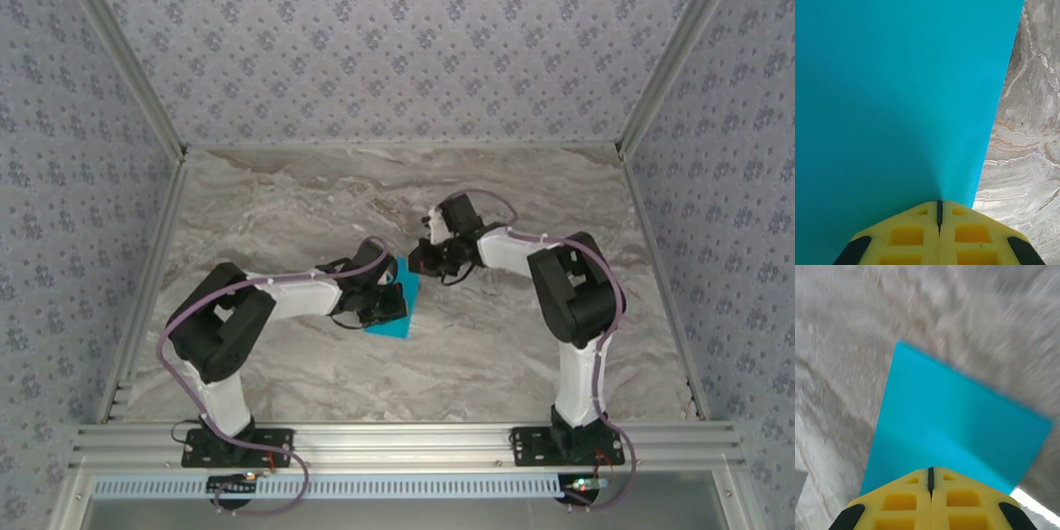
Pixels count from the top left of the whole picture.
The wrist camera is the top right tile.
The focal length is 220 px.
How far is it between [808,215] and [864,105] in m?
0.04

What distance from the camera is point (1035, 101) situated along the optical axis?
108 millimetres

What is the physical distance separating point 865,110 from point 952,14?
1.64 inches

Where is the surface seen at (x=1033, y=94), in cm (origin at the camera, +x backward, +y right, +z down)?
(-10.5, 5.3, -1.9)

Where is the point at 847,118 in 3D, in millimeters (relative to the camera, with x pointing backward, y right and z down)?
(-64, -23, -4)

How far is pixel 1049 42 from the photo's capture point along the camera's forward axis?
100mm

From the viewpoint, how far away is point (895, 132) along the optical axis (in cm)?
7.2

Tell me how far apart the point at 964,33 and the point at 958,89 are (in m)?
0.02

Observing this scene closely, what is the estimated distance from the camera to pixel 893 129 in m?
0.07

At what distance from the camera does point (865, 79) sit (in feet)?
0.20

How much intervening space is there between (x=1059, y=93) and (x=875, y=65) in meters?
0.10

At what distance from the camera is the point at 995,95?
0.298ft

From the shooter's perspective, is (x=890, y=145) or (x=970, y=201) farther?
(x=970, y=201)

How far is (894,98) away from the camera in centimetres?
6.8

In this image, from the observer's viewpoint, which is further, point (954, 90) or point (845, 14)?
point (954, 90)

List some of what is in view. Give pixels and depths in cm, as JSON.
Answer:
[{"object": "paper", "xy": [878, 99], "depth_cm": 6.6}]

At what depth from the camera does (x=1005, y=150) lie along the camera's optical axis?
0.351 feet
